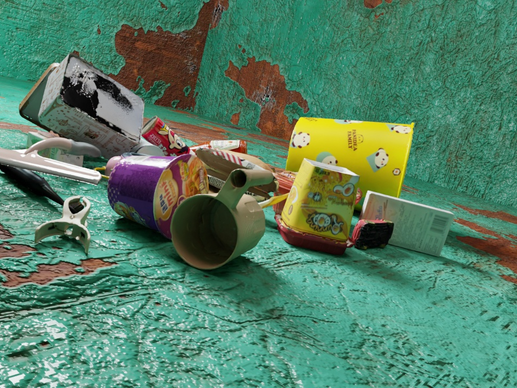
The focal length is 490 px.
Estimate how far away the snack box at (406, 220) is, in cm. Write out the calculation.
Endpoints: (360, 212), (447, 235)
True span ≈ 16.5 cm
Span in the image = sqrt((447 - 360)^2 + (235 - 212)^2) = 90 px
Distance from the camera = focal length * true span / span in the image = 490 * 16.5 / 90 = 89.8 cm
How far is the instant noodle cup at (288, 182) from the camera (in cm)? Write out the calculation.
Endpoints: (273, 205), (361, 197)
True span ≈ 17.0 cm
Span in the image = sqrt((361 - 273)^2 + (205 - 197)^2) = 88 px
Distance from the camera = focal length * true span / span in the image = 490 * 17.0 / 88 = 94.7 cm
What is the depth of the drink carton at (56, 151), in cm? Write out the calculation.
Endpoints: (26, 142), (83, 156)
True span ≈ 10.6 cm
Span in the image = sqrt((83 - 26)^2 + (156 - 142)^2) = 59 px
Distance from the camera = focal length * true span / span in the image = 490 * 10.6 / 59 = 88.0 cm
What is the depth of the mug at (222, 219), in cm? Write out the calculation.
Endpoints: (171, 240), (274, 177)
True span ≈ 14.2 cm
Span in the image = sqrt((274 - 171)^2 + (240 - 177)^2) = 121 px
Distance from the camera = focal length * true span / span in the image = 490 * 14.2 / 121 = 57.5 cm
